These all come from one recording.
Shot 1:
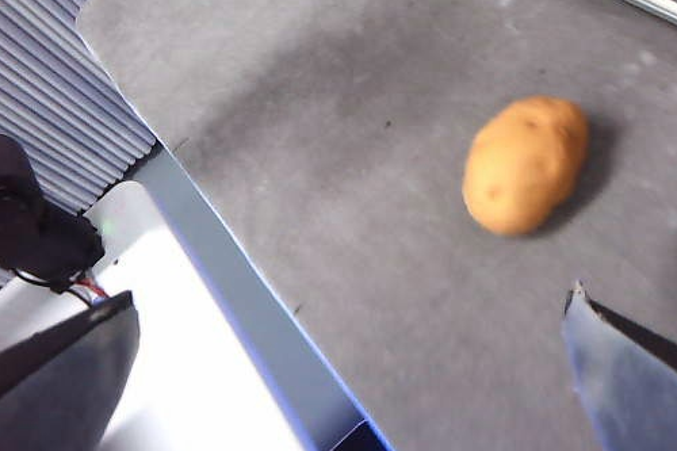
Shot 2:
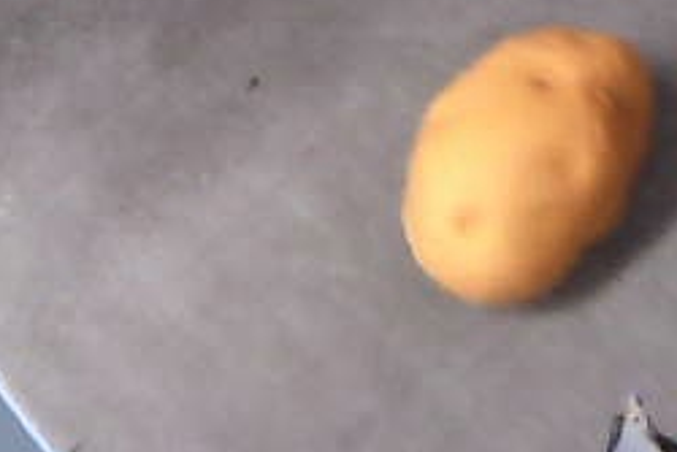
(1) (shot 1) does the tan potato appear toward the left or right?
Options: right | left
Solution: right
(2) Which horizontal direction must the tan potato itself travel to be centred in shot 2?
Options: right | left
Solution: left
